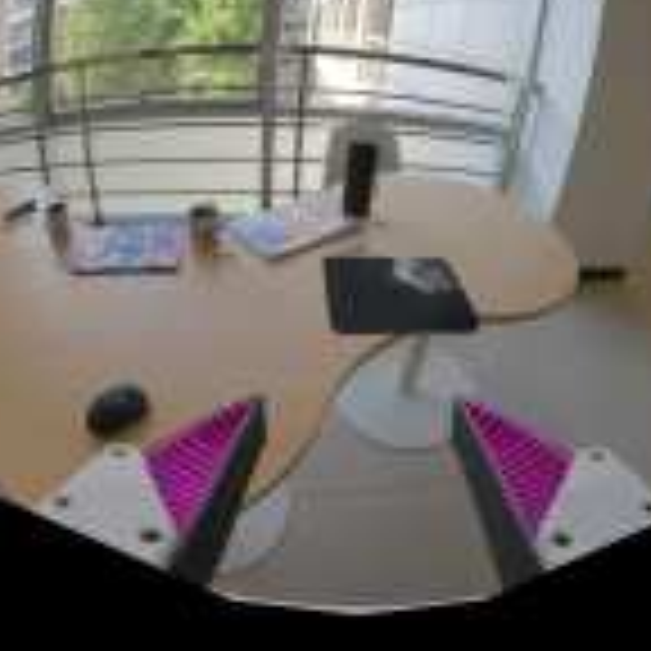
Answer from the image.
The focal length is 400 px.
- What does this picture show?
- A gripper with two magenta-ribbed fingers is in front of a wooden table holding a computer mouse, a black mat, magazines or booklets and a few cylindrical items, with a metal railing and windows behind.
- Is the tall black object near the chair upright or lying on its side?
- Upright
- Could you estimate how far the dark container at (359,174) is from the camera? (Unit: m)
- Somewhere near 0.99 m.
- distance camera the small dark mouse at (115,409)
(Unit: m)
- It's about 0.51 m away.
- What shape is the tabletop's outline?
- Curved and wavy, with a rounded end
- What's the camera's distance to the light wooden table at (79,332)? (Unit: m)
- 0.65 m, roughly.
